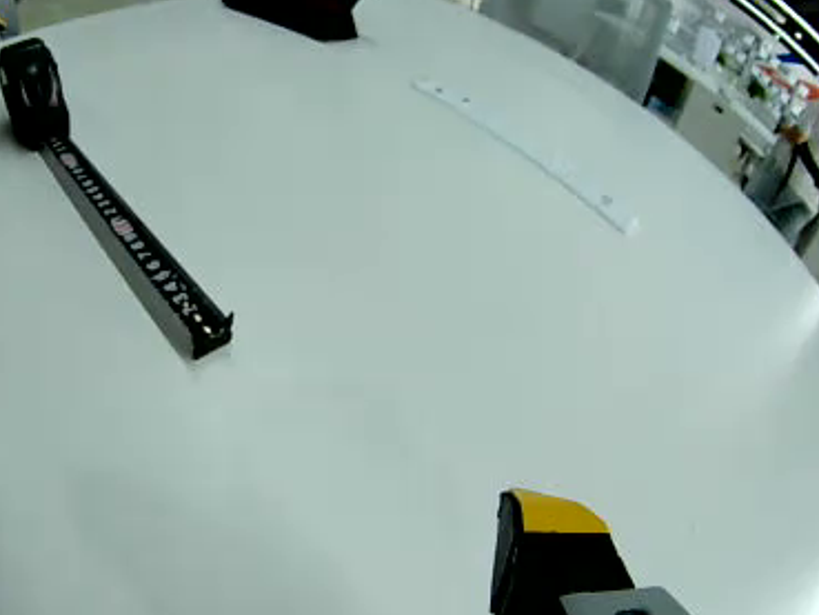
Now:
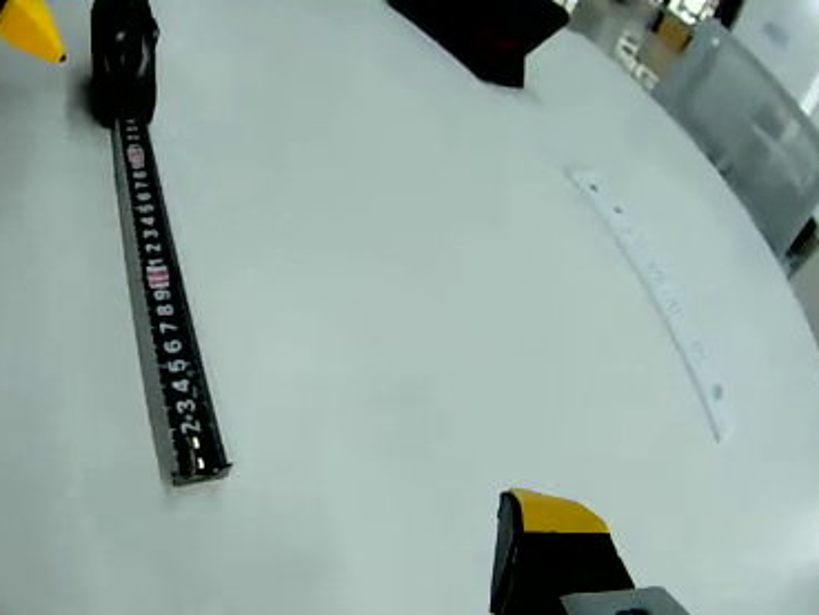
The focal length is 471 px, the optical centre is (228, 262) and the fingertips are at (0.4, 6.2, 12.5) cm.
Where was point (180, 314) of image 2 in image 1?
[175, 274]
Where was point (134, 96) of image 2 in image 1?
[52, 122]
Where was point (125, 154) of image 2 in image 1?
[60, 161]
